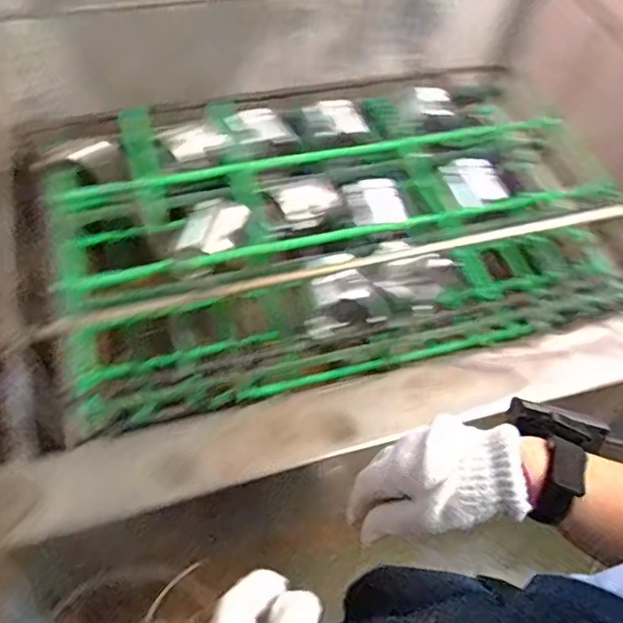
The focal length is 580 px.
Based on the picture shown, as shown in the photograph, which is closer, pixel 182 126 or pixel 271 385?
pixel 271 385

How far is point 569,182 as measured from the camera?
3.326 feet

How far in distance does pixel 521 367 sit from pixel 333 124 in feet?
1.542

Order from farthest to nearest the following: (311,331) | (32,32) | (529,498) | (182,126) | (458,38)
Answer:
1. (458,38)
2. (32,32)
3. (182,126)
4. (311,331)
5. (529,498)

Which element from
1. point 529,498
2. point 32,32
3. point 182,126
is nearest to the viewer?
point 529,498

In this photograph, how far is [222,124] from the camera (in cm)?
93.9

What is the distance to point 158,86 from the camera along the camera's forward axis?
138.4cm

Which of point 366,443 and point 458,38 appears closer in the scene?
point 366,443

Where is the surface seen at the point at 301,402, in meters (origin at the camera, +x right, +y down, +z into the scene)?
(-0.012, 0.110, 0.704)

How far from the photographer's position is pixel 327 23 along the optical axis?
57.85 inches

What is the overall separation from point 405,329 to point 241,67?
1.112 metres

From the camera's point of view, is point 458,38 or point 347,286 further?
point 458,38

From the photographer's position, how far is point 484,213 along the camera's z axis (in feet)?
2.702

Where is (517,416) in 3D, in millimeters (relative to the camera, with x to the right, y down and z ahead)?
(157, 80, 449)

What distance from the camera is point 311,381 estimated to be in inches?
29.86

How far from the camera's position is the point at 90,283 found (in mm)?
729

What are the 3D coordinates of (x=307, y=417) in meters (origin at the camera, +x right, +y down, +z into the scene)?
(-0.005, 0.128, 0.697)

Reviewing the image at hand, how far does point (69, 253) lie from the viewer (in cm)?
84.1

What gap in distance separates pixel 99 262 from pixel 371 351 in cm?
42.2

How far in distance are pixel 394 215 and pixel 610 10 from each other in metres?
0.401

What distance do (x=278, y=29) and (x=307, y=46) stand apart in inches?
3.13

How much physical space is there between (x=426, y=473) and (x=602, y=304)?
0.576 meters

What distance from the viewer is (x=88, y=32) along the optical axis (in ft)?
4.267
